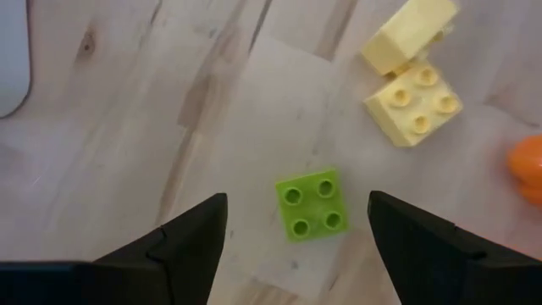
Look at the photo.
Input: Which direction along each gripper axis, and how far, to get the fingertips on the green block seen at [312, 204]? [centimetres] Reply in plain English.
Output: 0.9 cm to the right, 1.2 cm down and 2.0 cm forward to reach the green block seen at [312, 204].
